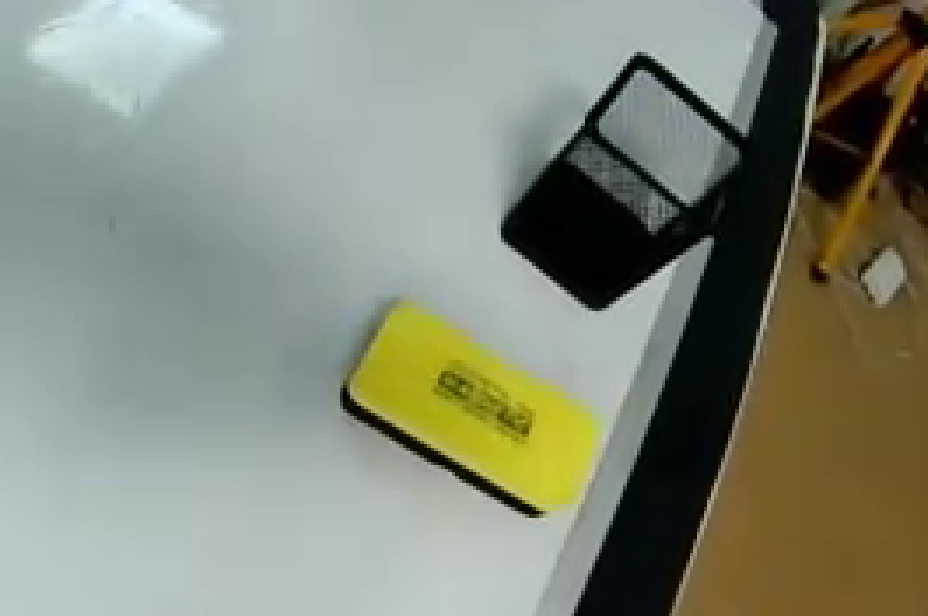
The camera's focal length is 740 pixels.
1. The length of the yellow eraser at <485, 421> is what?
10.9 cm
2. How wide does the yellow eraser at <485, 421> measure?
5.3 cm
3. Need depth of the yellow eraser at <485, 421> from the camera.
31.3 cm
